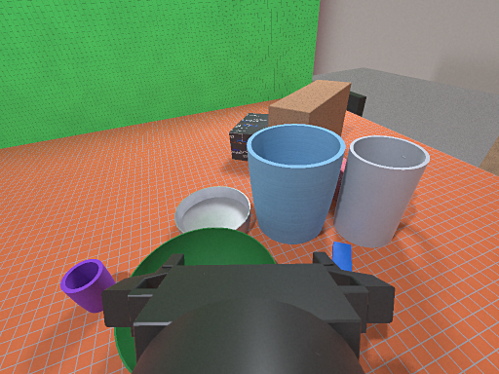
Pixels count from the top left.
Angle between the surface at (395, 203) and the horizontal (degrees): 90°
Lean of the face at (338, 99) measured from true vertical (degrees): 1°
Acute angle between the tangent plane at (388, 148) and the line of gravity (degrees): 0°
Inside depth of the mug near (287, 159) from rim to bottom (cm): 10 cm
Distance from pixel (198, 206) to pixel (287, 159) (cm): 13 cm
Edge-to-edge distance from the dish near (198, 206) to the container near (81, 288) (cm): 7 cm
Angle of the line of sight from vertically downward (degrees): 53°
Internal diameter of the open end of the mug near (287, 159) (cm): 8 cm
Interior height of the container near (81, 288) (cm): 3 cm
